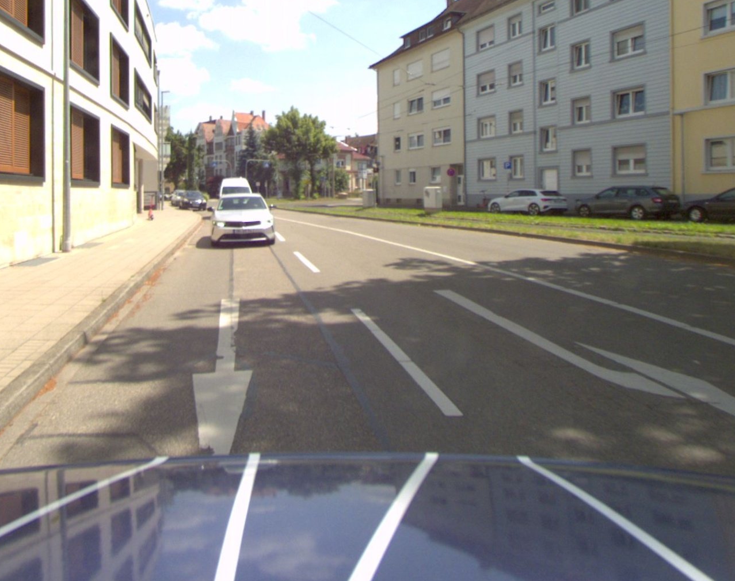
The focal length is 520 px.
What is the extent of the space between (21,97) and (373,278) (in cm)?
793

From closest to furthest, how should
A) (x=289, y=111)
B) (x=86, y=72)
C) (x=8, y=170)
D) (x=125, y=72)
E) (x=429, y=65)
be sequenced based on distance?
1. (x=8, y=170)
2. (x=86, y=72)
3. (x=125, y=72)
4. (x=429, y=65)
5. (x=289, y=111)

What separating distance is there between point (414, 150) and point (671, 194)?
24010 mm

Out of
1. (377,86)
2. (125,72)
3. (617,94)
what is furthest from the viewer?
(377,86)

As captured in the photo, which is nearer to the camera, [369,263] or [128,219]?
[369,263]

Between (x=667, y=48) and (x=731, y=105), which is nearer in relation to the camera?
(x=731, y=105)

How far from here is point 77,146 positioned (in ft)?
40.7

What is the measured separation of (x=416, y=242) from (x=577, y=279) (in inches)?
238

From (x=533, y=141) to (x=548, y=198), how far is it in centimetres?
751

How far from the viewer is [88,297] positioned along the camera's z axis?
7073 millimetres

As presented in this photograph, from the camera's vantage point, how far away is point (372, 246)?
14.3 m

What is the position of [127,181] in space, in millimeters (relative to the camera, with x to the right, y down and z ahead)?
(-9112, -3976, 18134)

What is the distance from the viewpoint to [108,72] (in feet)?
47.6

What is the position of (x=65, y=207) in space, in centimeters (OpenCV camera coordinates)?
(-673, -174, 1045)

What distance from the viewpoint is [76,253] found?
11715 mm

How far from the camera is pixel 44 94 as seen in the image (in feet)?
31.6

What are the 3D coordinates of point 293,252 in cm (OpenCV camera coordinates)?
(-193, -93, 1305)

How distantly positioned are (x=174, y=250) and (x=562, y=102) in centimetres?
2706

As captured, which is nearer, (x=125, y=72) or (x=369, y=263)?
(x=369, y=263)

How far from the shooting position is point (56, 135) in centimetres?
1044

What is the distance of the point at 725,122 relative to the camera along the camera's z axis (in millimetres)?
25582

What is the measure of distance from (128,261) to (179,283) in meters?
2.40

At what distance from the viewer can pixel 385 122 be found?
48.8 m
